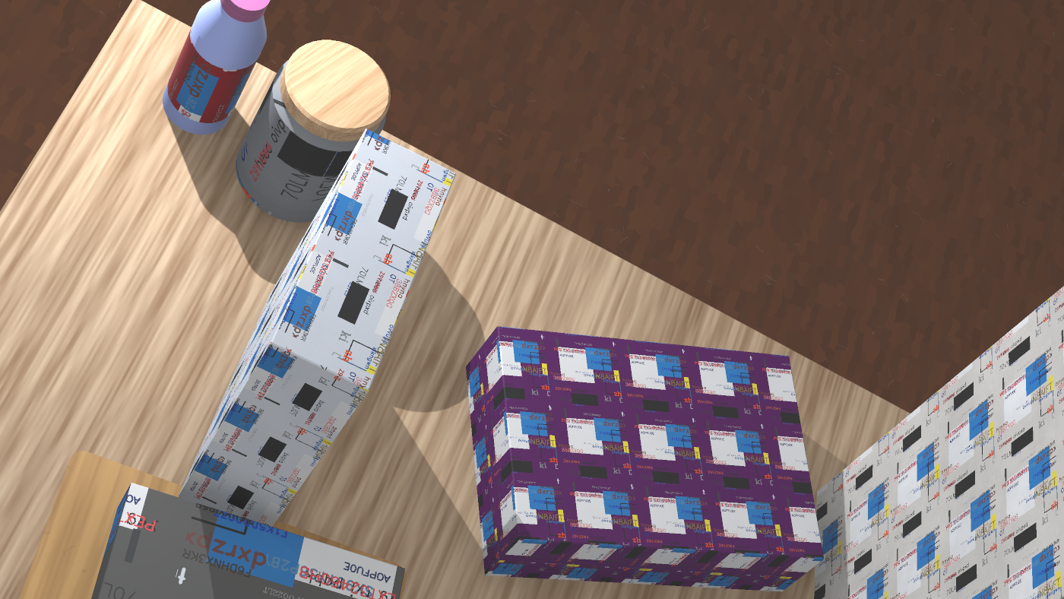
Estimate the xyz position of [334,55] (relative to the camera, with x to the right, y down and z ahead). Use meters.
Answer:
(-0.129, -0.160, 1.389)

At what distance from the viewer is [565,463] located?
137.3 cm

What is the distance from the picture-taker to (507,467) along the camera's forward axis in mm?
1364

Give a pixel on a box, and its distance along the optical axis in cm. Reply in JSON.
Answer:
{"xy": [321, 332], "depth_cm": 117.3}

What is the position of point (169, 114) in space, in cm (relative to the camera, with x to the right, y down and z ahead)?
(-24.9, -12.7, 145.7)

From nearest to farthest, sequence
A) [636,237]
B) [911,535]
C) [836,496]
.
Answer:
1. [911,535]
2. [836,496]
3. [636,237]

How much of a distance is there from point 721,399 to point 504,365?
0.159m

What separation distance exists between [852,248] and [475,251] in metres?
1.252

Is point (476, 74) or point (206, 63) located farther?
point (476, 74)

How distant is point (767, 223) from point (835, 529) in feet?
3.942

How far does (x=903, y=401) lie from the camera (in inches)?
101.78

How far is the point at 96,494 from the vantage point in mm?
1306

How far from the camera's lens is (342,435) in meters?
1.392

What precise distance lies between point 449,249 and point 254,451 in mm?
291

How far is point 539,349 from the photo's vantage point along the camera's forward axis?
1408 millimetres

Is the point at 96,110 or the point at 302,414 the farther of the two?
the point at 96,110

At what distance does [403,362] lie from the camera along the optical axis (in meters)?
1.437

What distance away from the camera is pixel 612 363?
1.425 meters
